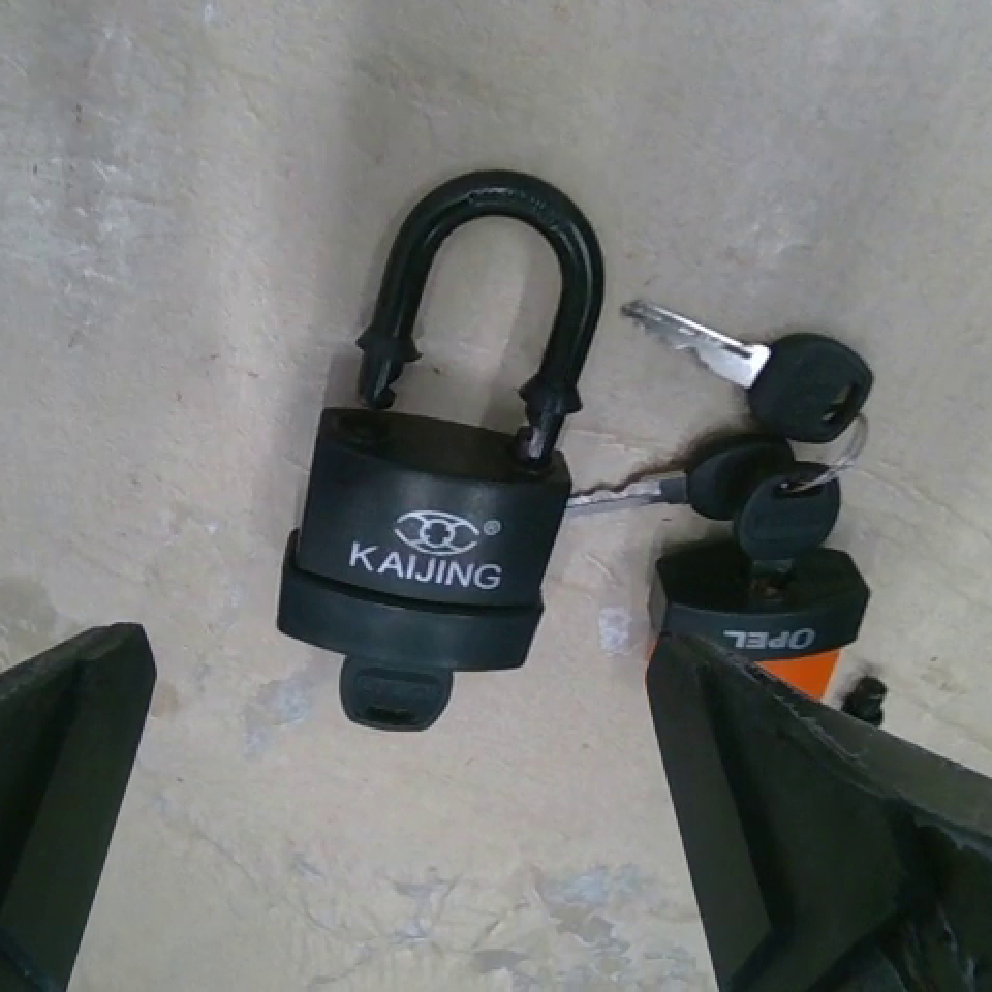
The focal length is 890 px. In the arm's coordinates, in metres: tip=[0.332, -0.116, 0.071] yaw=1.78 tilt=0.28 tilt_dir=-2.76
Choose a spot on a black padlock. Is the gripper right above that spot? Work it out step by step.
Black padlock: pixel (435, 501)
Going straight down, the gripper lands at: (415, 527)
Offset right in the image ≈ 0.003 m
Offset up in the image ≈ 0.006 m
Image right, in the arm's axes = (cos(yaw), sin(yaw)) = (cos(1.78), sin(1.78)) = (-0.208, 0.978)
Image up, in the arm's axes = (-sin(yaw), cos(yaw)) = (-0.978, -0.208)
Move = offset right × image right + offset up × image up = 0.003 × (-0.208, 0.978) + 0.006 × (-0.978, -0.208) = (-0.006, 0.002) m
Goal = tip + move = (0.332, -0.116) + (-0.006, 0.002) = (0.326, -0.114) m
Length of the move = √((-0.006)² + 0.002²) = 0.006 m
Lined up (within 0.02 m)? 0.006 < 0.02, so yes
